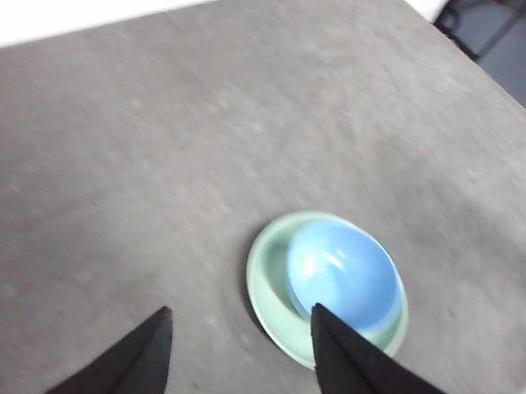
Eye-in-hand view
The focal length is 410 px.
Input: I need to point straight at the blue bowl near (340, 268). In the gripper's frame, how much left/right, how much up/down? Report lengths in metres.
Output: right 0.121 / down 0.170
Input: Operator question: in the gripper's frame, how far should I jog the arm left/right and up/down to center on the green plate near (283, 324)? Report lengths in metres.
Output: right 0.046 / down 0.208
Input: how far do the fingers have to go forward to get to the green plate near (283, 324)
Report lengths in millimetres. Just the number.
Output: 295
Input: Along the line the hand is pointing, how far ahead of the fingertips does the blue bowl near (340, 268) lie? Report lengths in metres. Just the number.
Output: 0.360
